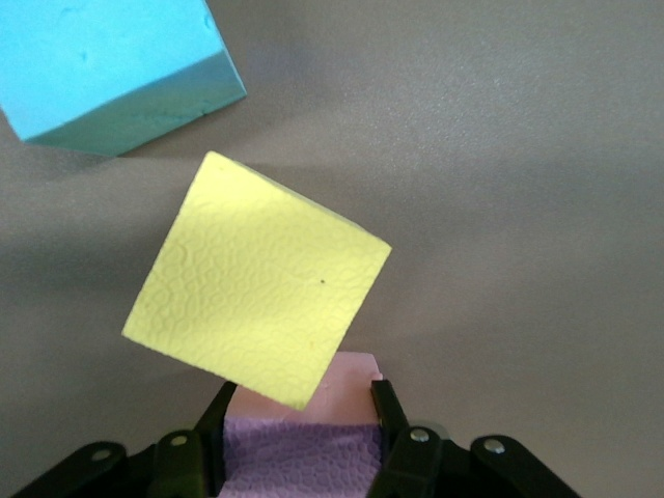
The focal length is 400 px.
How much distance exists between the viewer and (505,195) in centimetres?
18.0

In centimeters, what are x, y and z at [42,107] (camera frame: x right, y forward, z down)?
(-8.0, 10.8, -3.9)

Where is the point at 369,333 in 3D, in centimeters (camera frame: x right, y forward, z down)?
(1.6, 18.5, 3.8)

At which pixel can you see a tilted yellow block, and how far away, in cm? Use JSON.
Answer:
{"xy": [259, 281], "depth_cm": 11.5}

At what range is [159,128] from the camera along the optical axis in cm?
15.1

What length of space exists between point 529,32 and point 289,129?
0.110 metres

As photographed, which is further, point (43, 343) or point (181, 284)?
point (43, 343)

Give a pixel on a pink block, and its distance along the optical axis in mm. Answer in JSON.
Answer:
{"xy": [353, 384], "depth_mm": 152}

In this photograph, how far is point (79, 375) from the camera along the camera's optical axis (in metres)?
0.176

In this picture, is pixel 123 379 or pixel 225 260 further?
pixel 123 379

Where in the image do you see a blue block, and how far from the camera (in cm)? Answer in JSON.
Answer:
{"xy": [115, 67], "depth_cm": 10.8}

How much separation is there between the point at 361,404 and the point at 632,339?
0.151 meters

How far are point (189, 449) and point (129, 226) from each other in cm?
9.9

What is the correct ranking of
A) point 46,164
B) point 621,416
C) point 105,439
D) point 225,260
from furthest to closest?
1. point 621,416
2. point 105,439
3. point 46,164
4. point 225,260

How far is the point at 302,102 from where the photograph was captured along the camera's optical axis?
166 millimetres

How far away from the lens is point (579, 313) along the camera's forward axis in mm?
193

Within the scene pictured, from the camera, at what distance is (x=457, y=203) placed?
0.179m

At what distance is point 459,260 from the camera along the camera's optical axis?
183 mm

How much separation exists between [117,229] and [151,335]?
0.073 meters

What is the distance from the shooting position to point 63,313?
0.560 feet
